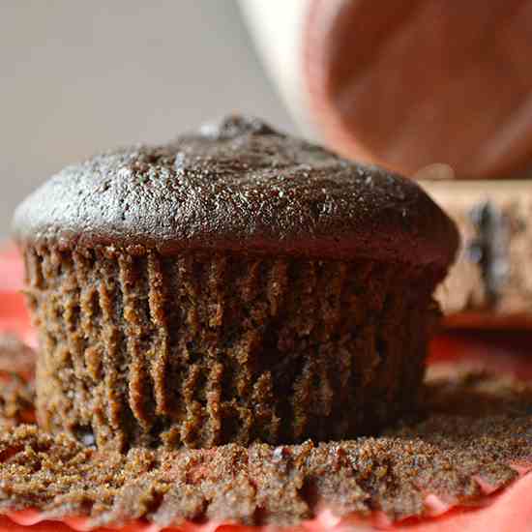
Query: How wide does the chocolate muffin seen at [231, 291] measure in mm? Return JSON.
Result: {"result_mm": 67}
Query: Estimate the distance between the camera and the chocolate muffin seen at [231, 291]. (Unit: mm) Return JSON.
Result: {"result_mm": 183}
